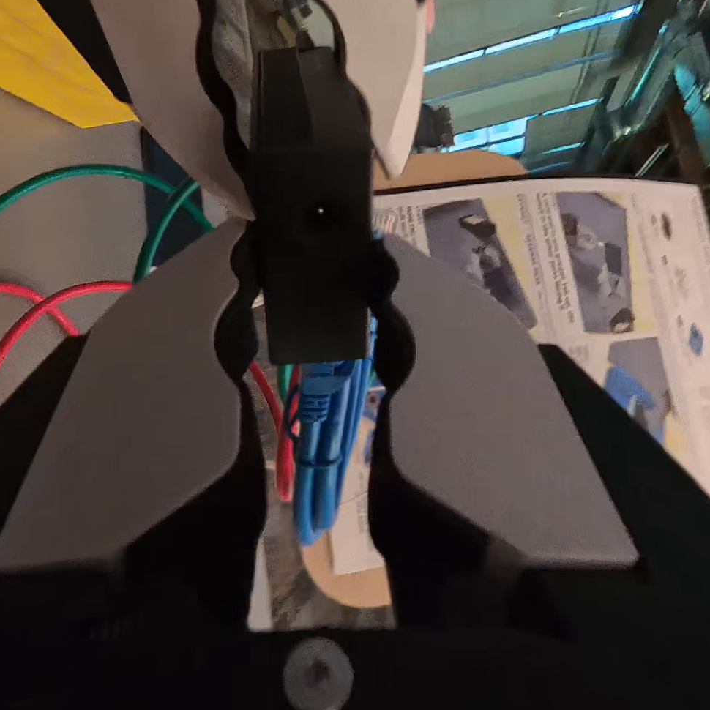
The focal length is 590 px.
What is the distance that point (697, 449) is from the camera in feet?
1.756

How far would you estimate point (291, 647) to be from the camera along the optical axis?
57 mm

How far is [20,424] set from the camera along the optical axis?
0.260 ft

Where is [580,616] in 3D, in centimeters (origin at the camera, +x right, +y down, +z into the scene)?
(2.2, 2.5, 6.4)

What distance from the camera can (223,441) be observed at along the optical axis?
0.258 ft

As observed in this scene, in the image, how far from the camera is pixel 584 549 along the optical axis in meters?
0.070

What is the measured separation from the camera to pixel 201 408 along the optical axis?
8.3cm

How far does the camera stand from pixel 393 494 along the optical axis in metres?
0.075

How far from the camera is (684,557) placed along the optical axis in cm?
7.0

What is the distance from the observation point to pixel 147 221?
0.516 metres

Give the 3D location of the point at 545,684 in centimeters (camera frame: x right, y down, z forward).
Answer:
(1.6, 2.7, 5.6)
